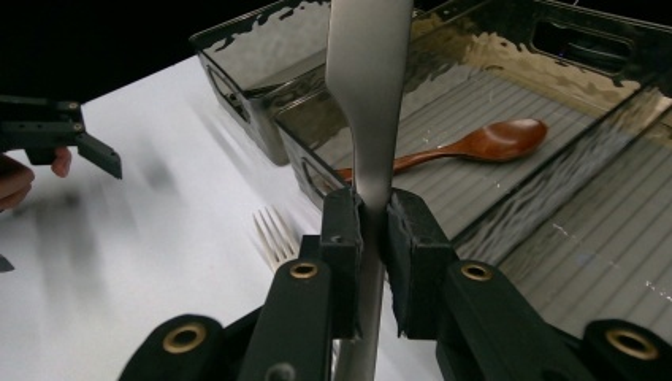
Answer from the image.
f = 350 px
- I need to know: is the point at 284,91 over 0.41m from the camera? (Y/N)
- N.
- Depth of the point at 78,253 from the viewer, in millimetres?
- Roughly 290mm.
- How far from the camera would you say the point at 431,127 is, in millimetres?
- Roughly 320mm.
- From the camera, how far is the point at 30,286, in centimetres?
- Roughly 27.4cm.
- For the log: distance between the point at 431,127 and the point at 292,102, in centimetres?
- Roughly 13.1cm.
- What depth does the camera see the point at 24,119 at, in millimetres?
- Roughly 263mm.
